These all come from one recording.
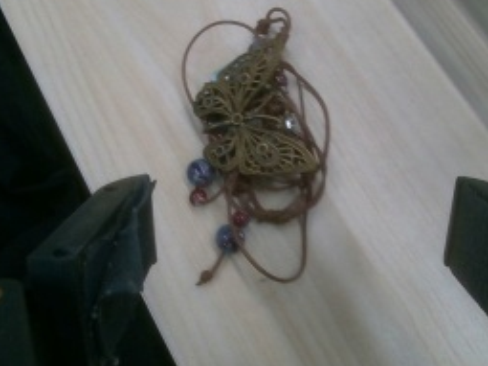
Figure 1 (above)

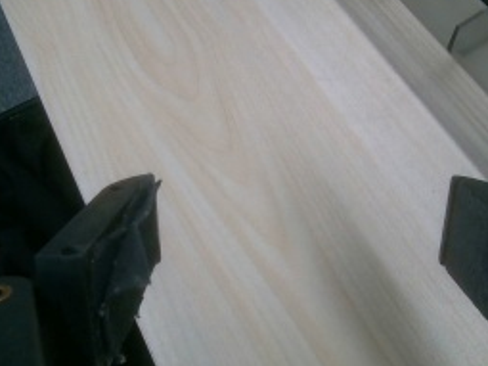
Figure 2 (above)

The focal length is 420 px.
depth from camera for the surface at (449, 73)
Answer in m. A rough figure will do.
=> 0.16 m
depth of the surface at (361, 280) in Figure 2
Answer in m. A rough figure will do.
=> 0.15 m
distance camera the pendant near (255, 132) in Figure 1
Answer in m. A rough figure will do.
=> 0.14 m
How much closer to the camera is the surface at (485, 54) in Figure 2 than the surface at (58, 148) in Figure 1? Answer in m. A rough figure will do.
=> 0.11 m
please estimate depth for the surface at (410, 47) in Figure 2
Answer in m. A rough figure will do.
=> 0.17 m
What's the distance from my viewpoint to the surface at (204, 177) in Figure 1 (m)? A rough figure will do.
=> 0.14 m
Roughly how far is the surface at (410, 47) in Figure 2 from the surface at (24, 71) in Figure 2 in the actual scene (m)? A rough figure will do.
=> 1.06 m
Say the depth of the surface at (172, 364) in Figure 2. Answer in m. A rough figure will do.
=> 0.15 m
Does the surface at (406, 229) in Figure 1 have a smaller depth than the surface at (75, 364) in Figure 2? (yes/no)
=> no
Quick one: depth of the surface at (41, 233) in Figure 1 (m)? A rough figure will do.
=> 0.24 m
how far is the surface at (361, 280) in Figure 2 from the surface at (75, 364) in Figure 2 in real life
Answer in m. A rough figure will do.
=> 0.11 m
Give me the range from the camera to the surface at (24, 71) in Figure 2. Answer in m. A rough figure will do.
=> 1.01 m
